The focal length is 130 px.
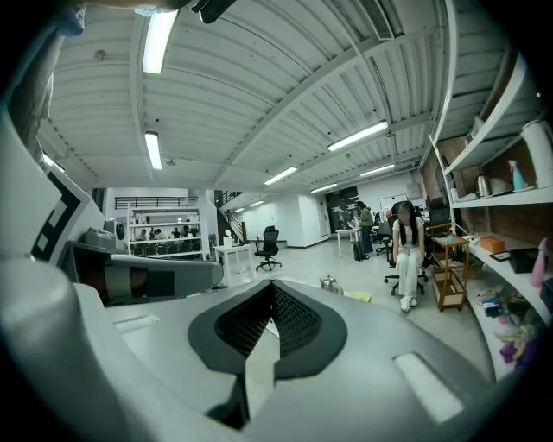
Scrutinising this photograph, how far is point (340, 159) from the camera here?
3.518 m

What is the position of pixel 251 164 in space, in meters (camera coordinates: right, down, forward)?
(-0.647, -1.436, 3.415)

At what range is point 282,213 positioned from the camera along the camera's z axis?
230.25 inches

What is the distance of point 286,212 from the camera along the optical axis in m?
5.681

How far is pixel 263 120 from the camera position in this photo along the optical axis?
1.812 m

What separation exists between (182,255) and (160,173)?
2.364 meters

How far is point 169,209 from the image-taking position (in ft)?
10.209

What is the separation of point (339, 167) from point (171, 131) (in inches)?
185.73

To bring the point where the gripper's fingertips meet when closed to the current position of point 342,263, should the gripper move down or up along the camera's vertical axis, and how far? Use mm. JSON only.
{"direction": "down", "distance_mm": 1026}

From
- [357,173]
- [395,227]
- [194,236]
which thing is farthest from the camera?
[357,173]

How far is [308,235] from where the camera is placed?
5.263m

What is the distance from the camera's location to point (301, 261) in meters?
3.533

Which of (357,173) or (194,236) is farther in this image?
(357,173)

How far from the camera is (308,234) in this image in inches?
206.11

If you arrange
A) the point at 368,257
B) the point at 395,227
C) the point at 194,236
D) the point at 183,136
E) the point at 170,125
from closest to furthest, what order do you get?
the point at 395,227 → the point at 170,125 → the point at 183,136 → the point at 368,257 → the point at 194,236

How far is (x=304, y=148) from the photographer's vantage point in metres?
2.851

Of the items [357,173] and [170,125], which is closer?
[170,125]

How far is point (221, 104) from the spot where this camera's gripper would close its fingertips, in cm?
224.9

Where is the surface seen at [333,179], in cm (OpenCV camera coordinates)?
(233.7, -147.7, 488.9)

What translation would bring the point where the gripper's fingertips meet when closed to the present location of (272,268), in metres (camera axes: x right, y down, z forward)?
(-0.066, 1.254, 3.041)

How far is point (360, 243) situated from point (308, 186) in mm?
3464

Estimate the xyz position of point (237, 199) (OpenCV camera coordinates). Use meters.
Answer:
(-1.582, -0.702, 5.260)

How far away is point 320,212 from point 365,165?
2.686 m

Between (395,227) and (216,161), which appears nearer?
(395,227)

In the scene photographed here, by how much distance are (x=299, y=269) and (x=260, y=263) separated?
104.4cm

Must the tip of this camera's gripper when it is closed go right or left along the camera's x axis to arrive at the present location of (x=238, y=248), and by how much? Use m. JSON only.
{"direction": "left", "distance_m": 0.678}

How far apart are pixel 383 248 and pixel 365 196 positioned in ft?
8.517
